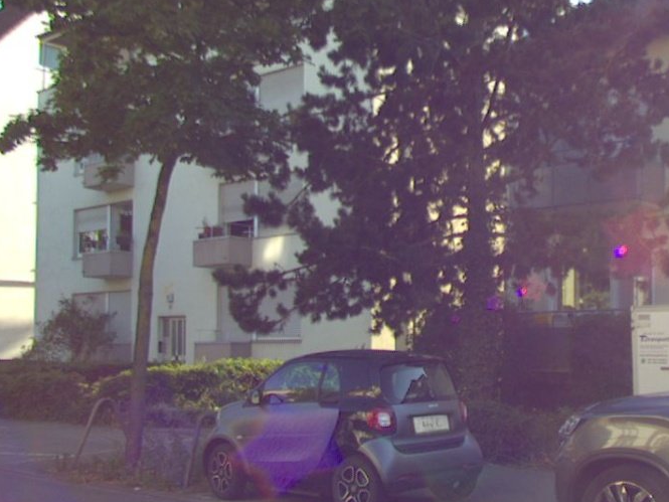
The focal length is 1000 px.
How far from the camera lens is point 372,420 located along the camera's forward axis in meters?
9.10

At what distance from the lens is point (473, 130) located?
15.0m

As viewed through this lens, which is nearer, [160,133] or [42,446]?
[160,133]

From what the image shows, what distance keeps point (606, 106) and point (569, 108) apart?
564 mm

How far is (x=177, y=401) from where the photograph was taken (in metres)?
20.6

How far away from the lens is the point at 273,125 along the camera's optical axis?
1207 centimetres

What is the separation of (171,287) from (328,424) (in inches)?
858

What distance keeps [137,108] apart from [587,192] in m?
9.71

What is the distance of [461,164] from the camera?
15.1 m

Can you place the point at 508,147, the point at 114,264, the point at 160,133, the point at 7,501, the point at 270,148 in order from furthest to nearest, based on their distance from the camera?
1. the point at 114,264
2. the point at 508,147
3. the point at 270,148
4. the point at 160,133
5. the point at 7,501

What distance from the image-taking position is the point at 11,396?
2233 centimetres

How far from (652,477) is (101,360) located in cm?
2669

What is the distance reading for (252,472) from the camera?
1023 cm

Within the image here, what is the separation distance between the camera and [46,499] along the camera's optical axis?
10747mm

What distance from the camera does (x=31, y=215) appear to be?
42.8 m

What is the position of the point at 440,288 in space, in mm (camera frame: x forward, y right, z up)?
(15646, 1670, -571)

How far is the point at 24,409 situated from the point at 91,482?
33.6 ft

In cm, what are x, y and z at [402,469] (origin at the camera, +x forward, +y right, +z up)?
(909, 63, -195)

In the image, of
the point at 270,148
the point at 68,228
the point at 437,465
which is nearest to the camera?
the point at 437,465

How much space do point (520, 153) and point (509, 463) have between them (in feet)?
23.8

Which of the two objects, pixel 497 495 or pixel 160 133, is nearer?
pixel 497 495

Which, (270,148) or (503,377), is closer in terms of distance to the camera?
(270,148)

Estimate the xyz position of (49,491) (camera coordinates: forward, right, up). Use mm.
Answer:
(11419, -3201, -2654)
